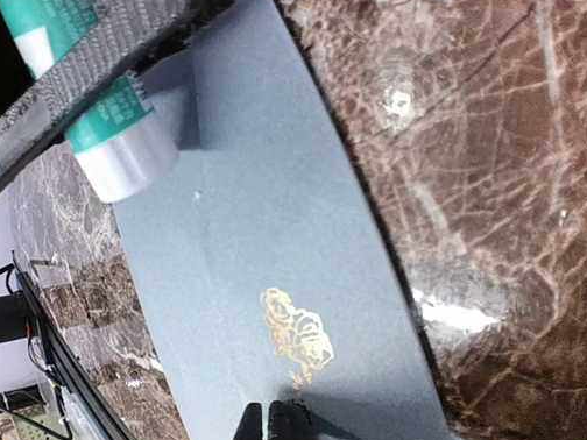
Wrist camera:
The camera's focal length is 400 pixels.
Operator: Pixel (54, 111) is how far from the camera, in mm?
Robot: It's 66 mm away.
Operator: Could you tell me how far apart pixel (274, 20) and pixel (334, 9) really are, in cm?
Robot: Around 1.6 cm, point to point.
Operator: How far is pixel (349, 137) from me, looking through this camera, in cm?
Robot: Close to 7.3 cm.
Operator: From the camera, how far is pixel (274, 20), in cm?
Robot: Looks like 8.0 cm.
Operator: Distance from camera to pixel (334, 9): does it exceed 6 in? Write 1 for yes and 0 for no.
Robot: 0
